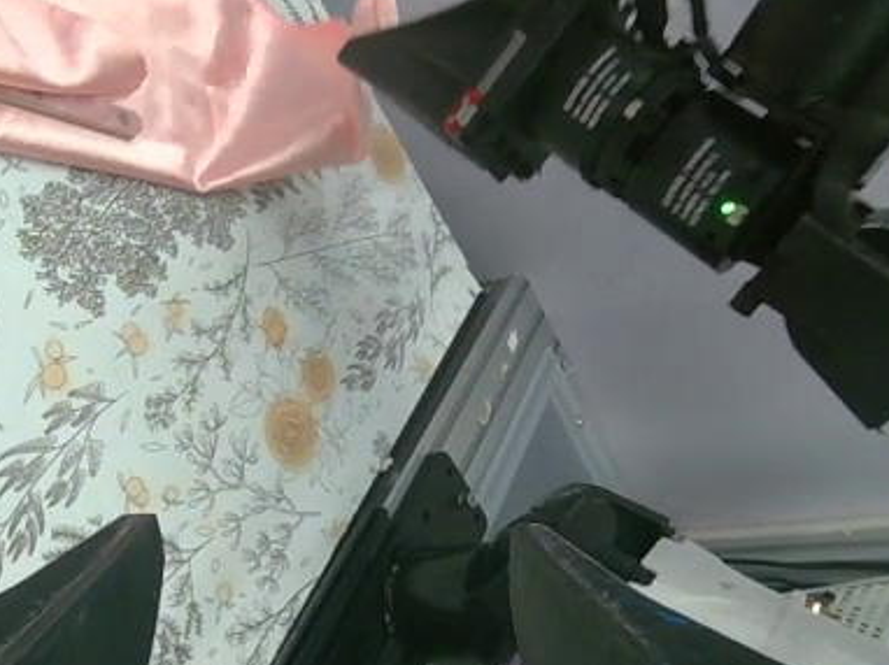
Input: Measure the sideways offset of the shiny cloth at x=57, y=12 from the jaws.
Output: Left by 5.0 inches.
Input: How much reach is still needed along the approach axis to get level with the shiny cloth at x=57, y=12?
Output: 12.5 inches.
